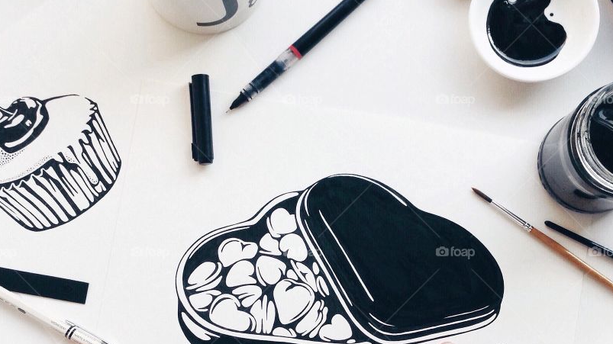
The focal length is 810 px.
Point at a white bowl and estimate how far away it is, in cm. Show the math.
Pixel: (562, 6)
Opposite edges: (470, 8), (598, 18)
Apparent size = √((598 - 470)² + (18 - 8)²) = 128 px
Actual size ≈ 7.6 cm
Distance from the camera = focal length × actual size / apparent size = 810 × 7.6 / 128 = 48.1 cm
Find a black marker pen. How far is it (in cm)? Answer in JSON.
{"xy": [307, 41], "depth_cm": 50.3}
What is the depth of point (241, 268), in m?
0.505
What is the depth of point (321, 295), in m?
0.501
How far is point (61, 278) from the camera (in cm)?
50.6
